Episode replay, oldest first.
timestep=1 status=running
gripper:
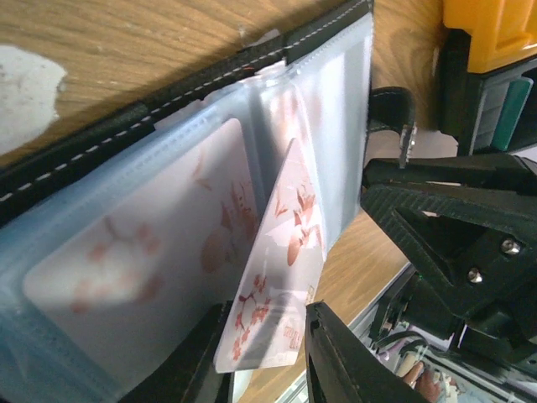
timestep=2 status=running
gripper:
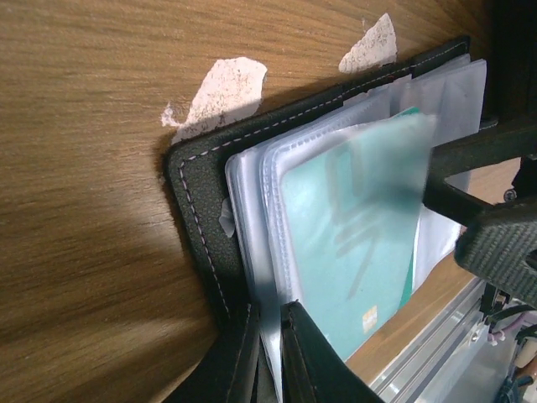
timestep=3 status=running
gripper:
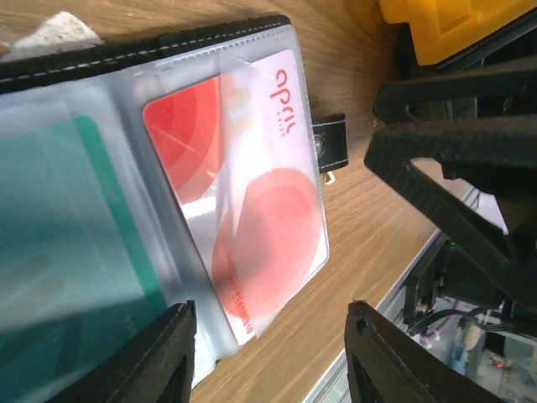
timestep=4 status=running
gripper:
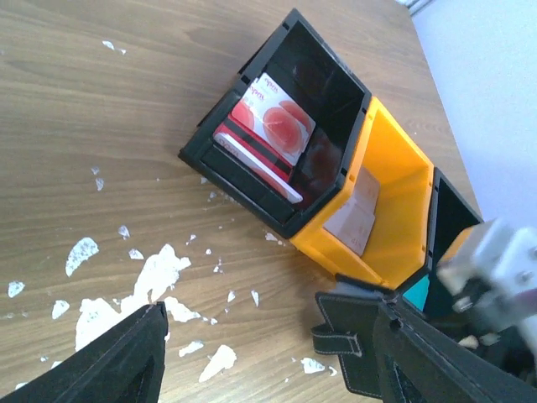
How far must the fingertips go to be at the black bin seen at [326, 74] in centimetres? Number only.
31.0
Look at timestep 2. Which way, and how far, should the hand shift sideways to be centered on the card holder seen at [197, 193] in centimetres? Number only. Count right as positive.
-1.7
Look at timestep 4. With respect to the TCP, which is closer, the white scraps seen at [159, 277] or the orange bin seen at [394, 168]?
white scraps
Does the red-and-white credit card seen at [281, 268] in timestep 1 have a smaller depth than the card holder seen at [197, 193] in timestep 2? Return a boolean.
false
